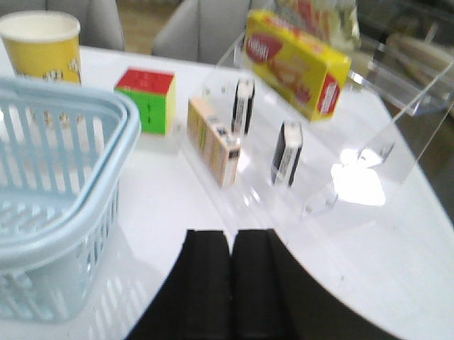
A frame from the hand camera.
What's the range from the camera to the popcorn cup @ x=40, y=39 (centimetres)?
Its depth is about 50 centimetres.

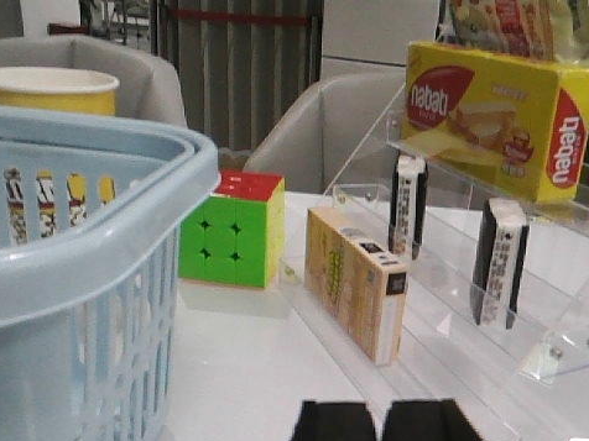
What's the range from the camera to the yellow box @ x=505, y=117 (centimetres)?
Its depth is about 45 centimetres.

